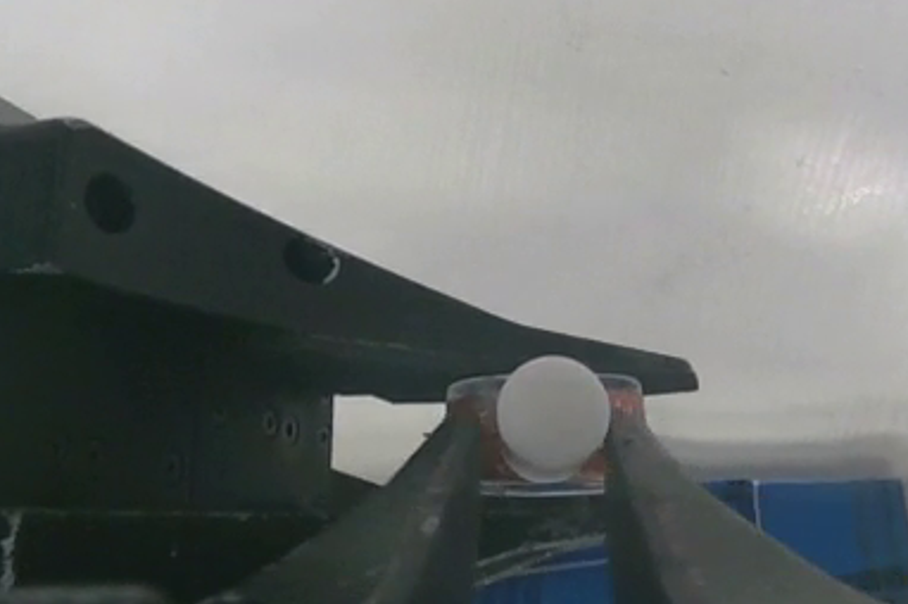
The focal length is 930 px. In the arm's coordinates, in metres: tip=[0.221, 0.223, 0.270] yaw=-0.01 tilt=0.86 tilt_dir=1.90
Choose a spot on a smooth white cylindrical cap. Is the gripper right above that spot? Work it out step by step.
Smooth white cylindrical cap: at (555, 405)
Going straight down, the gripper lands at: (541, 431)
Error right in the picture: about 0.011 m
Error up in the picture: about 0.009 m
Picture right, in the arm's axes = (cos(yaw), sin(yaw)) = (cos(-0.01), sin(-0.01)) = (1.000, -0.010)
Picture up, in the arm's axes = (-sin(yaw), cos(yaw)) = (0.010, 1.000)
Move = error right * picture right + error up * picture up = 0.011 * (1.000, -0.010) + 0.009 * (0.010, 1.000) = (0.011, 0.009) m
New position = tip + move = (0.221, 0.223) + (0.011, 0.009) = (0.232, 0.232) m
Length of the move = sqrt(0.011^2 + 0.009^2) = 0.014 m
Lined up (within 0.02 m)? 0.014 < 0.02, so yes
